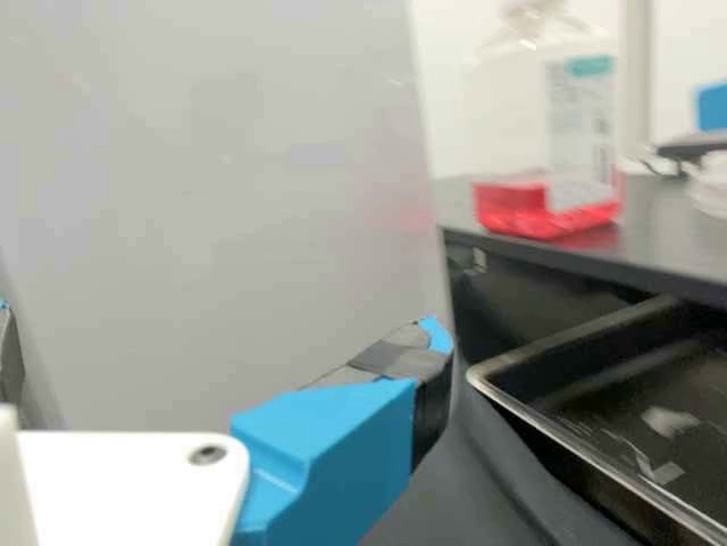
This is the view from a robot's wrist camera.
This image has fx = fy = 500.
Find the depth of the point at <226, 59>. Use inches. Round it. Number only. 11
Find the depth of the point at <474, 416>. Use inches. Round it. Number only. 14
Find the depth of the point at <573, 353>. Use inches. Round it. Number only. 16
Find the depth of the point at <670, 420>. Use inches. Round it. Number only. 14
